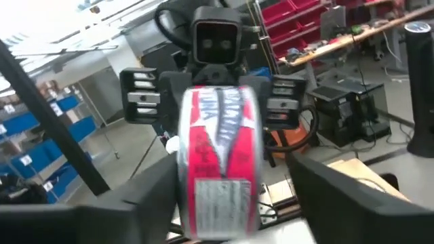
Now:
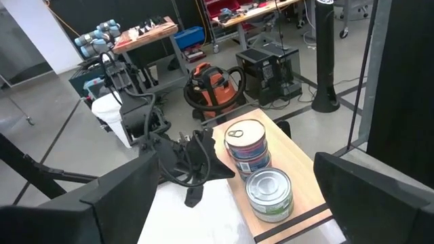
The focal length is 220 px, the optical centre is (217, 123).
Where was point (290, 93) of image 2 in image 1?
[375, 133]
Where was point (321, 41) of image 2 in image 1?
[417, 72]
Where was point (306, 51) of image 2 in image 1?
[390, 85]
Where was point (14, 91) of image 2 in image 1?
[108, 129]
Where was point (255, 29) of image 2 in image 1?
[325, 65]
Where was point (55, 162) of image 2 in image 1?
hidden
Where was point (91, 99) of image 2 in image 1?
[166, 138]
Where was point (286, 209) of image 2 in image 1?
out of view
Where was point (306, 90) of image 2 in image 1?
[397, 129]
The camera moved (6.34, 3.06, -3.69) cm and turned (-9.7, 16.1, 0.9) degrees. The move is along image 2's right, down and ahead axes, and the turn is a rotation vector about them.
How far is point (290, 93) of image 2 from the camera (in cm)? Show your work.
Match in image 1: (375, 133)
Lens distortion: small
With the camera's turn undone = (375, 133) rotated by (9.7, -16.1, -0.9) degrees = (296, 95)
Disparity in x = 296 - 290 = 6 px, too small to triangulate
Estimated depth ≈ 250.3 cm
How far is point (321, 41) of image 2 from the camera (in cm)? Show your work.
Match in image 1: (417, 72)
Lens distortion: small
With the camera's turn undone = (417, 72) rotated by (9.7, -16.1, -0.9) degrees = (331, 42)
Disparity in x = 331 - 321 = 10 px
Pixels from centre = 331 - 217 = 114 px
Depth = (focal length * move right - pixels from centre * move ahead) / disparity = (220 * 6.34 - 114 * (-3.69)) / 10 = (1394.8 - (-420.66)) / 10 = 1815.46 / 10 = 181.5 cm
